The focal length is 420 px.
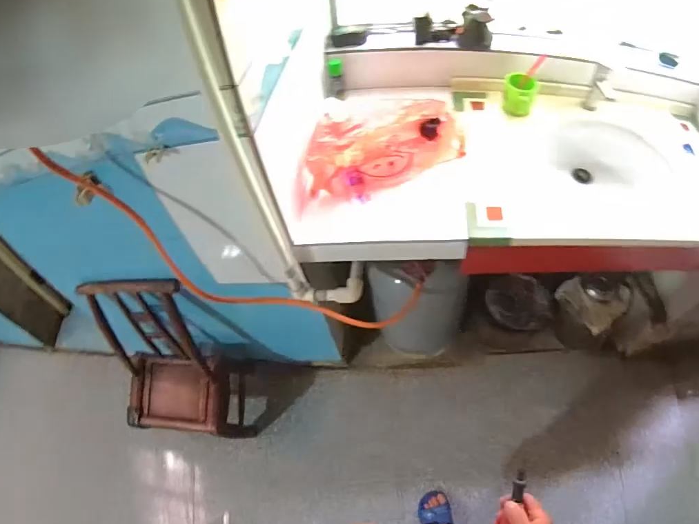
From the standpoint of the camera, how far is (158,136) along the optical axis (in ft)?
2.055

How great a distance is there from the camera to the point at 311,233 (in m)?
0.843

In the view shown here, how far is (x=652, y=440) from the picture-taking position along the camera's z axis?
110.5 cm

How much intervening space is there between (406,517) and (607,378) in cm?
86.9

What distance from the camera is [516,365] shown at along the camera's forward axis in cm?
133.6

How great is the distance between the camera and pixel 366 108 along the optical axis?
3.030 feet

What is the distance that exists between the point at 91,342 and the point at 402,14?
4.402ft

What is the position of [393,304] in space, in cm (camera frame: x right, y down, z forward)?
(12.2, 11.9, 118.4)

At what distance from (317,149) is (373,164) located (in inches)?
4.99

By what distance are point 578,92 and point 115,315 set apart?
1402 mm

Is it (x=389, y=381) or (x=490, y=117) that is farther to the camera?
(x=389, y=381)

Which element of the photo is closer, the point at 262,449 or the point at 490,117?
the point at 490,117

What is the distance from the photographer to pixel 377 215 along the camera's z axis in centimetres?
85.6

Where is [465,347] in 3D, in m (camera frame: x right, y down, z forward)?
(0.380, 0.282, 1.339)

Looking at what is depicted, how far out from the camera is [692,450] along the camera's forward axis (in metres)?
1.040

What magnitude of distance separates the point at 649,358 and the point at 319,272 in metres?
1.207

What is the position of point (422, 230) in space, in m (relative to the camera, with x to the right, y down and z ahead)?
(0.145, -0.064, 0.838)

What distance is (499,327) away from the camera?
1.286 metres

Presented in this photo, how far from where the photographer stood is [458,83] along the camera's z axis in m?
1.030

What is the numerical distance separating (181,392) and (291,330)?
392 millimetres
